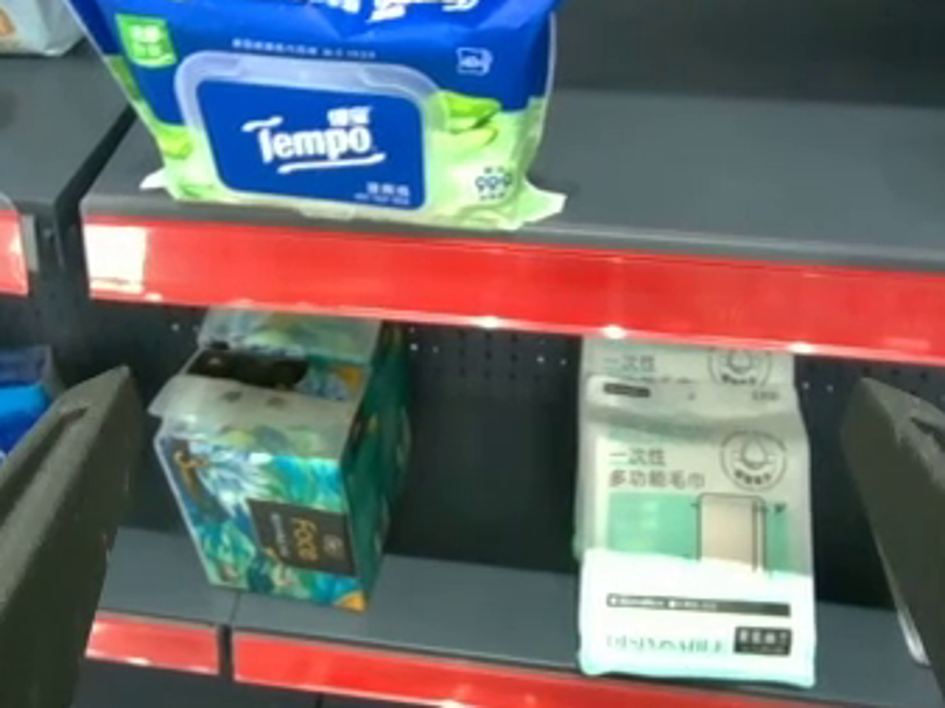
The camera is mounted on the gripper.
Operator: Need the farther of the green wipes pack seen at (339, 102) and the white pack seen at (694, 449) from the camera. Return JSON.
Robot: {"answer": "white pack"}
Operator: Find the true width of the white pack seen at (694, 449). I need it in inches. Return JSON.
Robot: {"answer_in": 6.5}
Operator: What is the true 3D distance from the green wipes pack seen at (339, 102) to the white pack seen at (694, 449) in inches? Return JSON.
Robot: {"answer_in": 17.0}
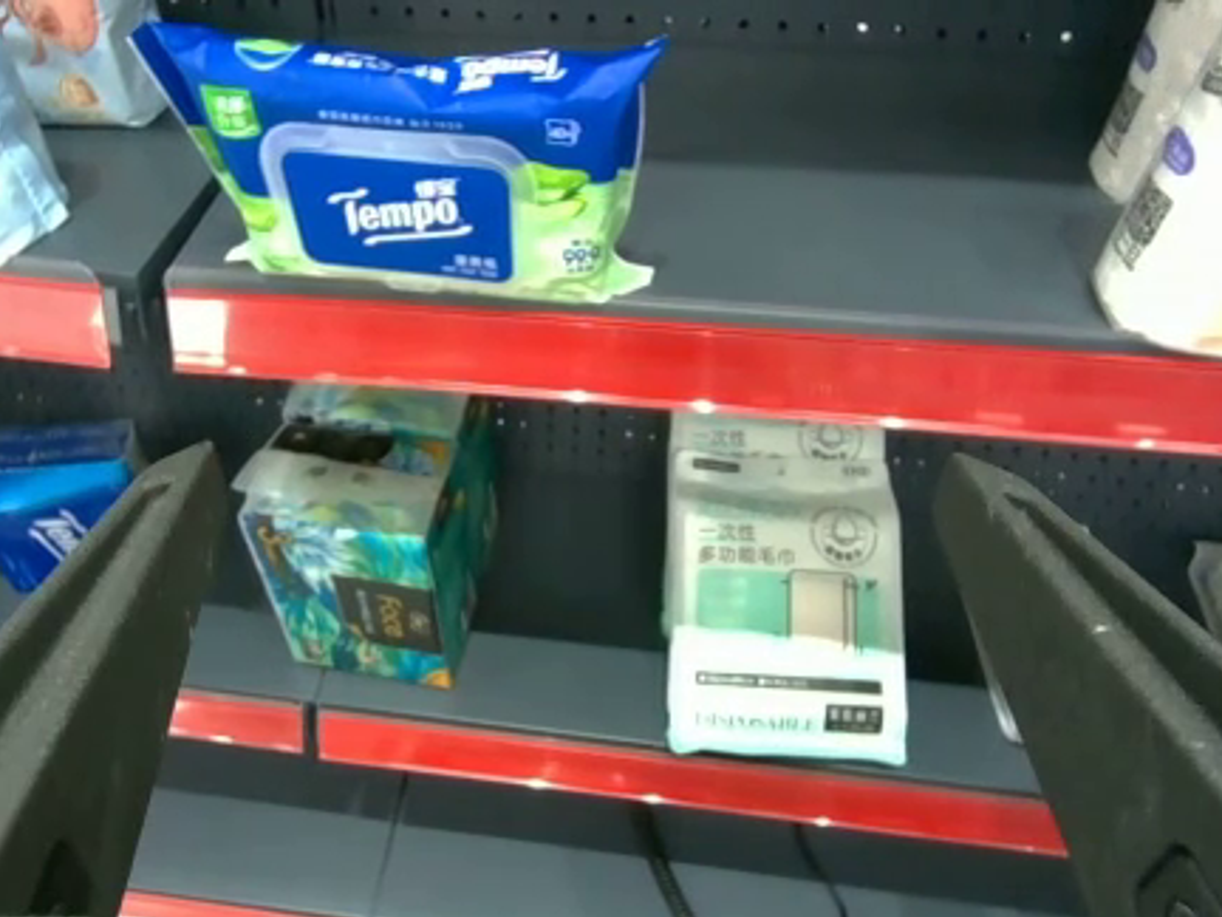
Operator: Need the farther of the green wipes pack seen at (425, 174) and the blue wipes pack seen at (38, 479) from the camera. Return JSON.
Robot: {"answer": "blue wipes pack"}
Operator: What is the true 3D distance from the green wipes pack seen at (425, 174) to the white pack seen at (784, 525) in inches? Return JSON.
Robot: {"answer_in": 17.0}
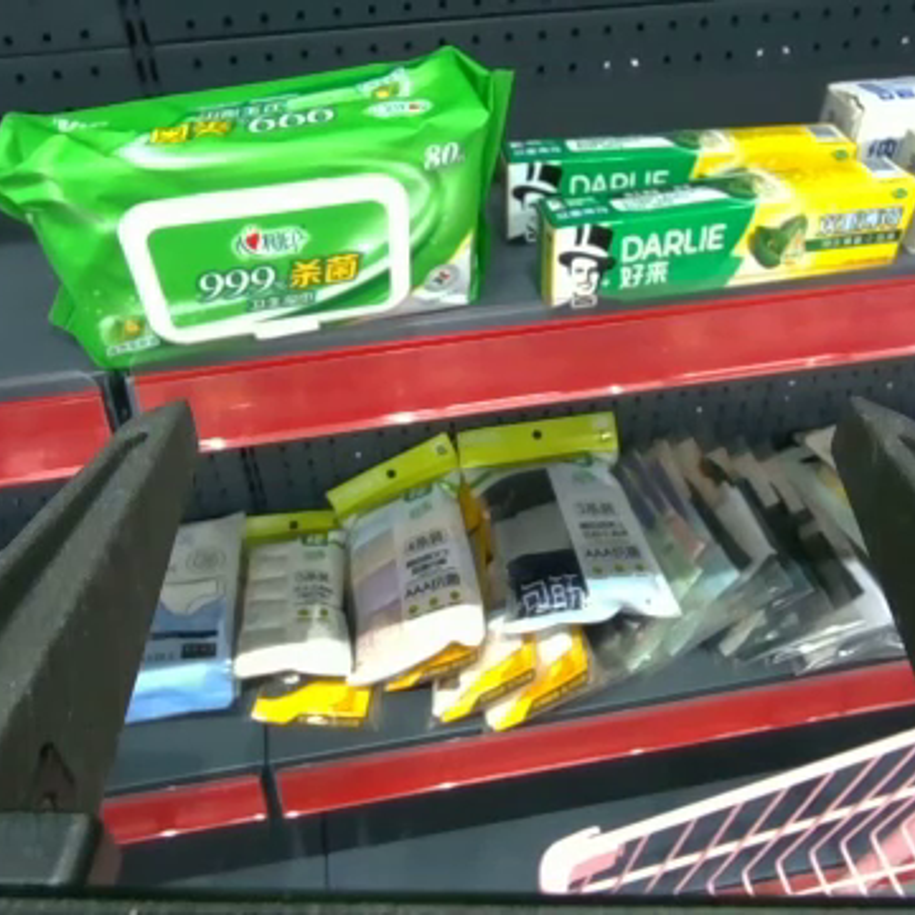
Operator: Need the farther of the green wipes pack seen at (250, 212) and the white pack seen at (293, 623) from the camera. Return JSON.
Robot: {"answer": "white pack"}
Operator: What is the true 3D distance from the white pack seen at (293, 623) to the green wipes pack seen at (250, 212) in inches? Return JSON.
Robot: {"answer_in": 21.3}
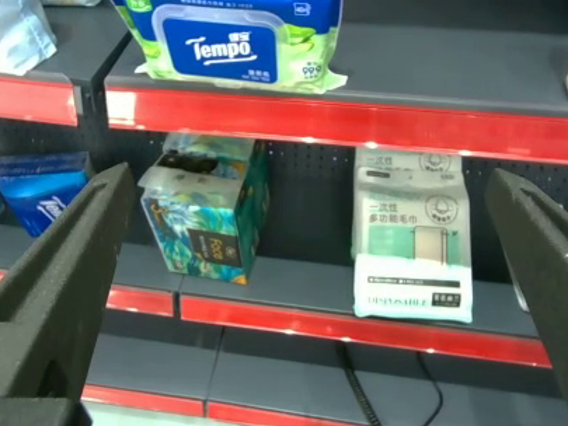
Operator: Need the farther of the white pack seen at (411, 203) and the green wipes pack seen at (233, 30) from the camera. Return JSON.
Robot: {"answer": "white pack"}
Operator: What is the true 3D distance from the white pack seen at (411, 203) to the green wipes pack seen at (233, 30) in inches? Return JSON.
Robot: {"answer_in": 17.0}
